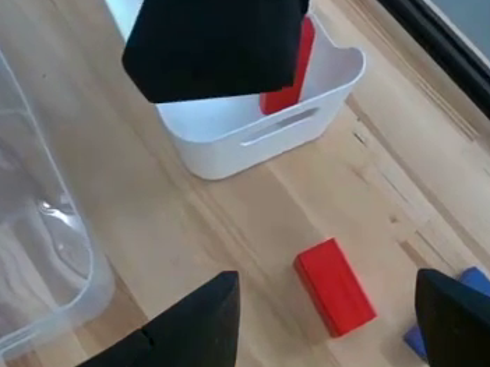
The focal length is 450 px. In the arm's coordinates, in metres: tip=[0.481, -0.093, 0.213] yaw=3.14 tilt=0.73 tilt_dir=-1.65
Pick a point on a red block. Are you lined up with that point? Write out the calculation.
Red block: pixel (334, 289)
Spot straight below the gripper: (286, 349)
Error right in the image ≈ 0.030 m
Error up in the image ≈ 0.036 m
Image right, in the arm's axes = (cos(yaw), sin(yaw)) = (cos(3.14), sin(3.14)) = (-1.000, 0.002)
Image up, in the arm's axes = (-sin(yaw), cos(yaw)) = (-0.002, -1.000)
Move = error right × image right + error up × image up = 0.030 × (-1.000, 0.002) + 0.036 × (-0.002, -1.000) = (-0.030, -0.036) m
Target = tip + move = (0.481, -0.093) + (-0.030, -0.036) = (0.451, -0.129) m
Distance to move = √((-0.030)² + (-0.036)²) = 0.047 m
Lined up (within 0.02 m)? 0.047 ≥ 0.02, so no
